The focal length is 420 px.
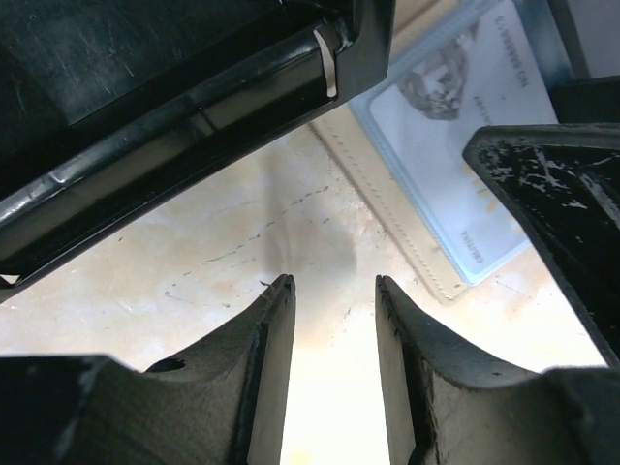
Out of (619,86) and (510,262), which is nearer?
(619,86)

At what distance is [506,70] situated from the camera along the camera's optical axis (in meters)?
0.14

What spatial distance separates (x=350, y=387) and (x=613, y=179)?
0.14 meters

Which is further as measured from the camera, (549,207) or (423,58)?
(423,58)

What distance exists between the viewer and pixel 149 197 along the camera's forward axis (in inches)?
4.07

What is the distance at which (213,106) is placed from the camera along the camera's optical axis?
0.09 meters

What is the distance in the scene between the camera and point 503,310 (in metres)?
0.19

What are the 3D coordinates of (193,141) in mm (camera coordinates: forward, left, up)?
(96, 26, 21)

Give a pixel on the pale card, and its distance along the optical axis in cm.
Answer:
(459, 126), 14.1 cm

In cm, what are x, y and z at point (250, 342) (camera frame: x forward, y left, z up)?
(8.7, 1.2, -2.3)

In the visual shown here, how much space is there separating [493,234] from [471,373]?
0.11m

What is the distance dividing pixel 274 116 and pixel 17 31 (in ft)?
0.23

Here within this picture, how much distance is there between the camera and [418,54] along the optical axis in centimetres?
13.1

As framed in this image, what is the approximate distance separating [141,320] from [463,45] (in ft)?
0.47

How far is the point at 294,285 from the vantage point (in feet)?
0.48

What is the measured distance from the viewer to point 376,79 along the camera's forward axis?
10.2 cm

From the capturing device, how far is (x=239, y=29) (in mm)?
120

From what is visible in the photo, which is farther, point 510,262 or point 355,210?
point 510,262
